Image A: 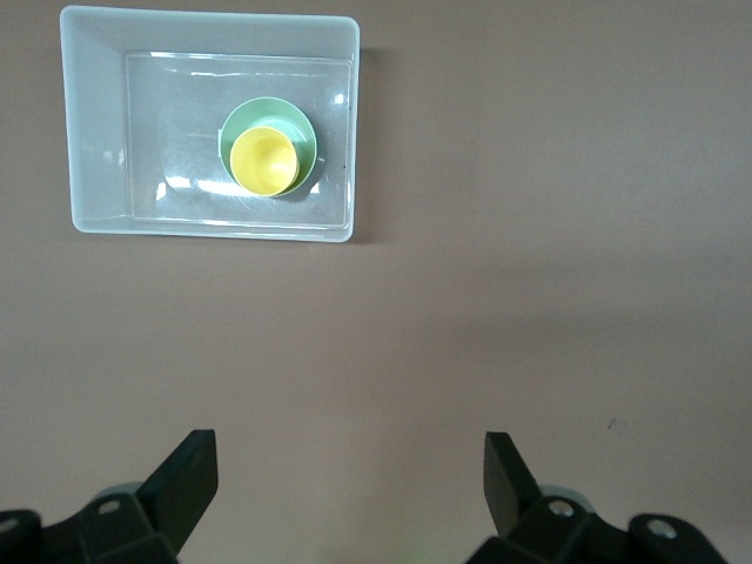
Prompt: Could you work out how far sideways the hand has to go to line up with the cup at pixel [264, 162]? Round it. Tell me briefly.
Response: 13 cm left or so.

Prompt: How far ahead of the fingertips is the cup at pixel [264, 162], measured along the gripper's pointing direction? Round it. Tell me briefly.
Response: Looks like 39 cm.

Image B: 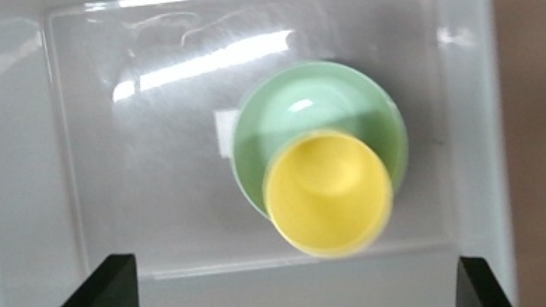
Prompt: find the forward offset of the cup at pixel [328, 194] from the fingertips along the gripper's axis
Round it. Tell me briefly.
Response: 19 cm in the pointing direction.

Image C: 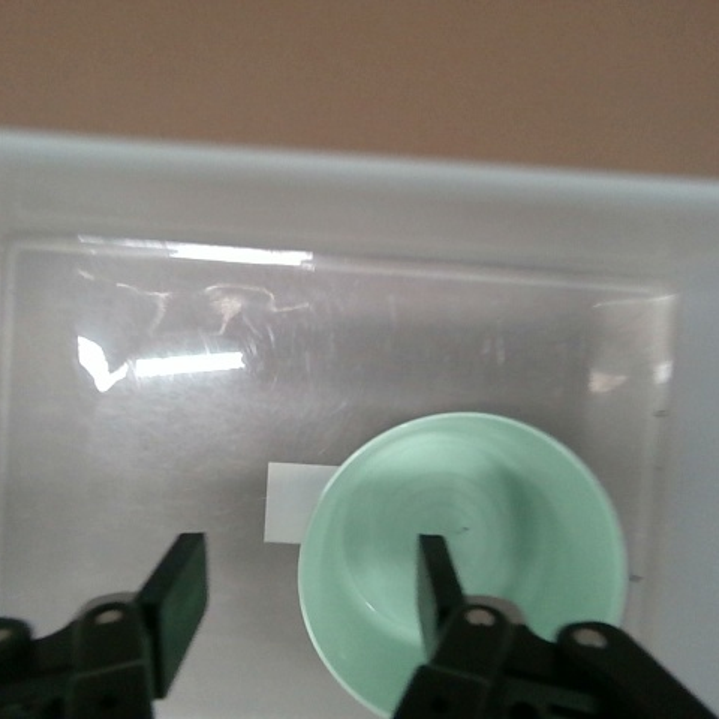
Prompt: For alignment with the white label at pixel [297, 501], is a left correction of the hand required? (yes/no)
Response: Yes.

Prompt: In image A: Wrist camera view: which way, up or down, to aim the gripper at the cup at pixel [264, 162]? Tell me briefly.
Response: Up.

